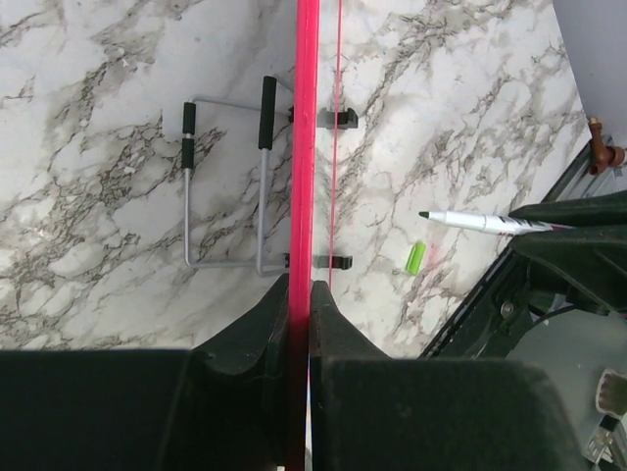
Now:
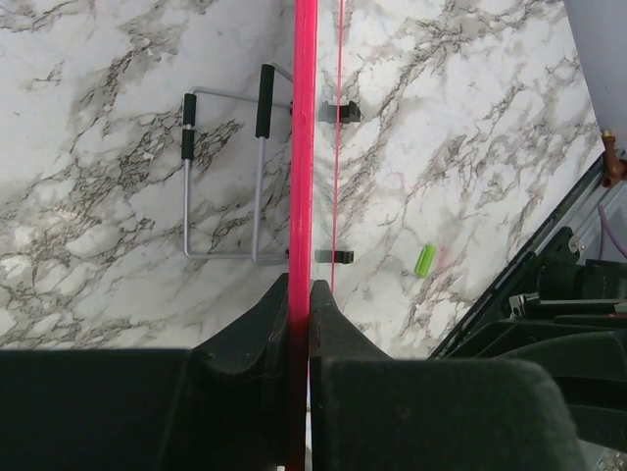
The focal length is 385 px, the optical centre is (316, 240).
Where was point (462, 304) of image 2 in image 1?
[454, 299]
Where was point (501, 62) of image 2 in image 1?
[486, 54]
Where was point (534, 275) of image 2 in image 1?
[524, 266]
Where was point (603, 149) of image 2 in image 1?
[590, 137]
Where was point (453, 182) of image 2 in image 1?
[441, 178]
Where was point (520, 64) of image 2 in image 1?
[506, 55]
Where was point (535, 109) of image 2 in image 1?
[522, 100]
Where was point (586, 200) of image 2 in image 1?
[574, 188]
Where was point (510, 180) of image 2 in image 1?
[499, 172]
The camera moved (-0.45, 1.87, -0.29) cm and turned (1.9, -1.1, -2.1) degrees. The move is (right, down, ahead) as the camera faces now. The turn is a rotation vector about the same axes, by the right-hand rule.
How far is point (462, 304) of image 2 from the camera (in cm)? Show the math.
Match in image 1: (454, 299)
Lens distortion: small
Without the rotation = (454, 299) rotated by (-1.9, 1.1, 2.1) degrees = (461, 318)
Parallax in y = 318 - 304 = 14 px
Pixels from centre = 318 - 240 = 78 px
Depth = (focal length · move down - pixels from centre · move ahead) / parallax = (385 · 1.87 - 78 · (-0.29)) / 14 = (719.95 - (-22.62)) / 14 = 742.57 / 14 = 53.0 cm
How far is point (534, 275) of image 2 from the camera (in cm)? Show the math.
Match in image 1: (524, 266)
Lens distortion: small
Without the rotation = (524, 266) rotated by (-1.9, 1.1, 2.1) degrees = (533, 287)
Parallax in y = 287 - 275 = 12 px
Pixels from centre = 287 - 240 = 47 px
Depth = (focal length · move down - pixels from centre · move ahead) / parallax = (385 · 1.87 - 47 · (-0.29)) / 12 = (719.95 - (-13.63)) / 12 = 733.58 / 12 = 61.1 cm
